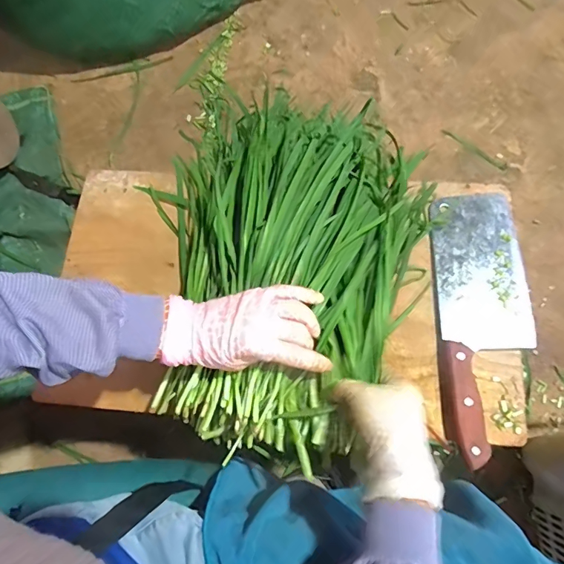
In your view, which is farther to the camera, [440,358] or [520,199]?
[520,199]

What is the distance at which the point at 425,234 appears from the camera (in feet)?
1.669

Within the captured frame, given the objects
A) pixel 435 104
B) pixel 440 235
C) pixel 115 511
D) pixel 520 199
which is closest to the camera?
pixel 115 511

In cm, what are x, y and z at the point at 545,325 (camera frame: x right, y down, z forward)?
(47.3, 7.8, 77.7)

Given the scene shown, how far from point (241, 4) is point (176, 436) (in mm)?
965

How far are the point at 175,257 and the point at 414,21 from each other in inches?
34.51

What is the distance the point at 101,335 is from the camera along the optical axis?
1.095 ft

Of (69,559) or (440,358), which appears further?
(440,358)

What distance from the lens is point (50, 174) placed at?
911 millimetres

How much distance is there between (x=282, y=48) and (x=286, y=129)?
0.605 meters

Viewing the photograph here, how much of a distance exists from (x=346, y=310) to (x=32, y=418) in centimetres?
66.4

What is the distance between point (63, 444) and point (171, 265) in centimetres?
46.0

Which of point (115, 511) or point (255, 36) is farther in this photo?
point (255, 36)

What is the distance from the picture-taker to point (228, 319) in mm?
369

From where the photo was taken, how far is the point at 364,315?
425 millimetres

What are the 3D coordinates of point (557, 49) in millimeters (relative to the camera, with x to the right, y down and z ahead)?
(609, -514, 954)

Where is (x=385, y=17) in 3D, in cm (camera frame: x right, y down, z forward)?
(24.4, -62.4, 101.8)

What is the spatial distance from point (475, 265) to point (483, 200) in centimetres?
8.8

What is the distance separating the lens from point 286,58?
99.7cm

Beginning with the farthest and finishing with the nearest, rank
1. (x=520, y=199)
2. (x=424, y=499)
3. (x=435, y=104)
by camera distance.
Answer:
(x=435, y=104), (x=520, y=199), (x=424, y=499)

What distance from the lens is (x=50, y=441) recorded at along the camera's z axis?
31.01 inches

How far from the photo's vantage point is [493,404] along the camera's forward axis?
0.454 metres

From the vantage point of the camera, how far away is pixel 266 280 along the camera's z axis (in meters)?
0.419
